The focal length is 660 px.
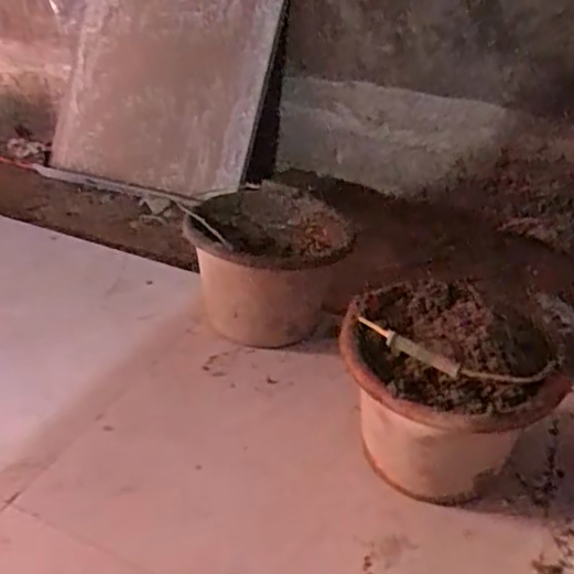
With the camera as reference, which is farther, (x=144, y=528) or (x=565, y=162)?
(x=565, y=162)

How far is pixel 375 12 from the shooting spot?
4.546ft

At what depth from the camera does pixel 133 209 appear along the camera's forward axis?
5.151 feet

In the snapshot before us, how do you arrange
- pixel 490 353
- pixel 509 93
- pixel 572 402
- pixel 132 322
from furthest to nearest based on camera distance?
pixel 509 93, pixel 132 322, pixel 572 402, pixel 490 353

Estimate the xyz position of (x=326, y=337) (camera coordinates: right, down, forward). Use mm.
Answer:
(64, 81, 1071)

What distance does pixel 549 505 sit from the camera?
84.8 centimetres

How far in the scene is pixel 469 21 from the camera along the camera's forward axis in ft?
4.344

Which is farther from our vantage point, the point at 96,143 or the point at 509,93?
the point at 96,143

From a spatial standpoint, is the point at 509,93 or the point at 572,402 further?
the point at 509,93

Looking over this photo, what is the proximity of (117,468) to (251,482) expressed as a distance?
0.561 ft

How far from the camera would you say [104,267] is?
4.201ft

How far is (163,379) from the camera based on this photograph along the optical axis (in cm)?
100.4

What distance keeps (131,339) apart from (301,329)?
0.937ft

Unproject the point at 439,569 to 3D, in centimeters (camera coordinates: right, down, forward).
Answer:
(17.0, 31.5, 75.6)

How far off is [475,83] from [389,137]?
0.247 meters

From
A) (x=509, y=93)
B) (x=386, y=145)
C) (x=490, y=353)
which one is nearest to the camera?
(x=490, y=353)

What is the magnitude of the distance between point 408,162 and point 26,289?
3.063ft

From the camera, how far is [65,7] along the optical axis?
1857 millimetres

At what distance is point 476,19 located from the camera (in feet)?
4.284

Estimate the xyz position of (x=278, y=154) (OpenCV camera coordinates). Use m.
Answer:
(-0.024, -0.350, 1.725)

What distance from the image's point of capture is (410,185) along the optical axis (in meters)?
1.642

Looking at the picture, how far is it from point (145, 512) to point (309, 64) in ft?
3.595

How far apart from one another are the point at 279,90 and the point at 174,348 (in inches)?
31.58
